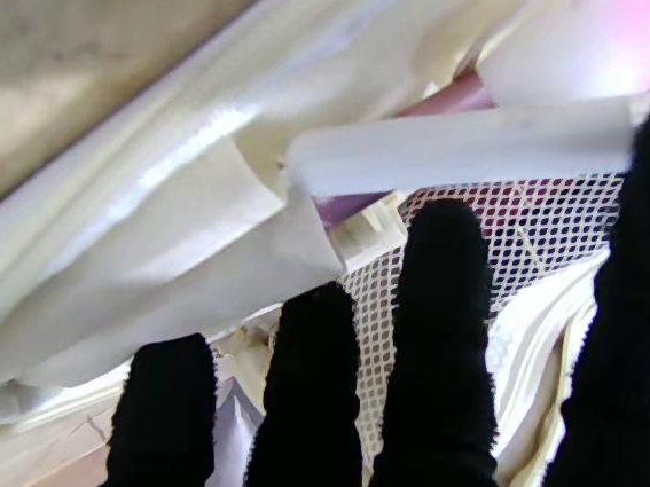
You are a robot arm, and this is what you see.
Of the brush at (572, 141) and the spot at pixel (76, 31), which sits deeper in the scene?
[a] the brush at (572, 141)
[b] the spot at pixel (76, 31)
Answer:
[a] the brush at (572, 141)
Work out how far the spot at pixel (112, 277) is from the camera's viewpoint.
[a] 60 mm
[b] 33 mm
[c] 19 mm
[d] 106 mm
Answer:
[d] 106 mm
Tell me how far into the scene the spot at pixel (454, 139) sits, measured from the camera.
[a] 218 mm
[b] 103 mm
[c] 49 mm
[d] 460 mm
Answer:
[b] 103 mm
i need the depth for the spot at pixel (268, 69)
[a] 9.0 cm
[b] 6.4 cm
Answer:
[a] 9.0 cm
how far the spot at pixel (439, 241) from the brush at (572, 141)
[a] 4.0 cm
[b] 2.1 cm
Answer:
[a] 4.0 cm
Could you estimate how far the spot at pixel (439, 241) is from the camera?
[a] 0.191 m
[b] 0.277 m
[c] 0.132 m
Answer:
[c] 0.132 m
